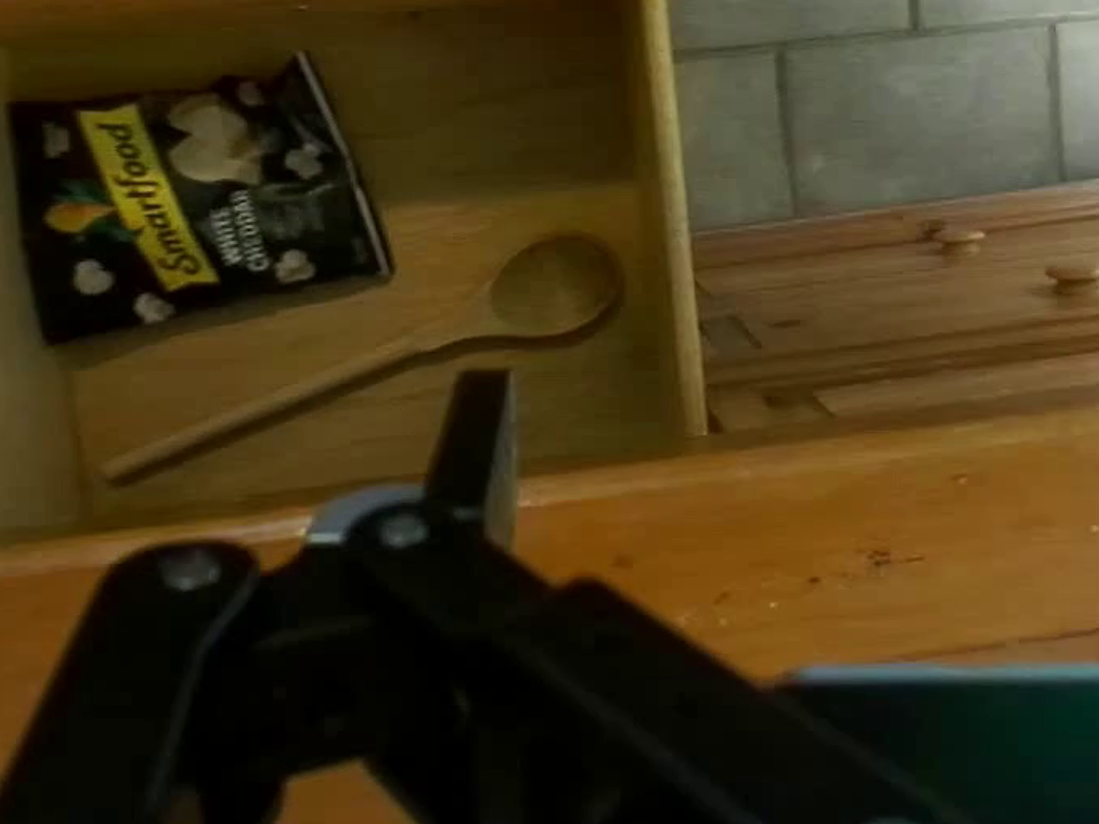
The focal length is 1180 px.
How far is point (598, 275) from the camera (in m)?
0.651
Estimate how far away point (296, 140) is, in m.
0.608
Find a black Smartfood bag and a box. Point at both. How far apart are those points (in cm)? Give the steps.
Black Smartfood bag: pixel (196, 209), depth ≈ 59.6 cm
Box: pixel (489, 52), depth ≈ 63.1 cm
Gap across the image ≈ 16.8 cm
Depth gap = 63.1 - 59.6 = 3.5 cm
Total distance = sqrt(gap across the image^2 + depth gap^2) = sqrt(16.8^2 + 3.5^2) = 17.2 cm
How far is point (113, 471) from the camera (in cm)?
63.7
